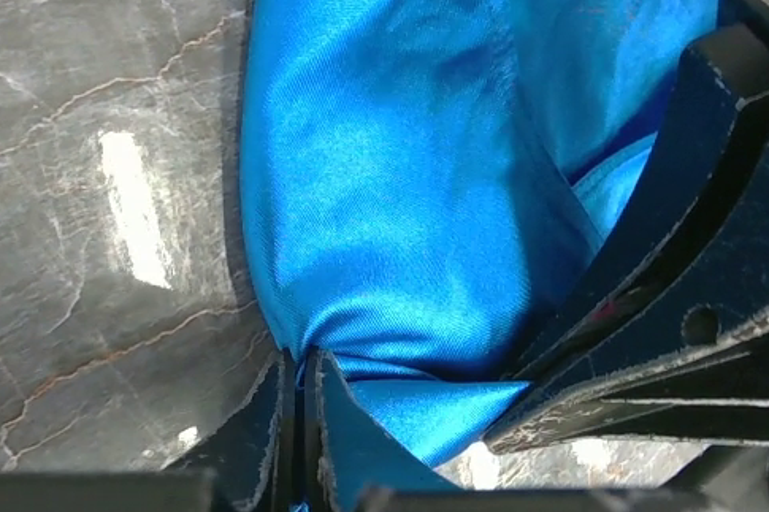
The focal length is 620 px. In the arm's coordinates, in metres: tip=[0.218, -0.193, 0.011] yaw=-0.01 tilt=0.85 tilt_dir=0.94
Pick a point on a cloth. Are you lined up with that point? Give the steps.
Cloth: at (460, 64)
Where the gripper would land if it went straight down: (289, 359)
Error right in the picture ≈ 0.052 m
Error up in the picture ≈ 0.073 m
Picture right, in the arm's axes = (cos(yaw), sin(yaw)) = (cos(-0.01), sin(-0.01)) = (1.000, -0.010)
Picture up, in the arm's axes = (-sin(yaw), cos(yaw)) = (0.010, 1.000)
Move = error right × picture right + error up × picture up = 0.052 × (1.000, -0.010) + 0.073 × (0.010, 1.000) = (0.053, 0.072) m
Goal = tip + move = (0.218, -0.193) + (0.053, 0.072) = (0.271, -0.121) m
Length of the move = √(0.053² + 0.072²) = 0.089 m
Lined up (within 0.02 m)? 0.089 ≥ 0.02, so no
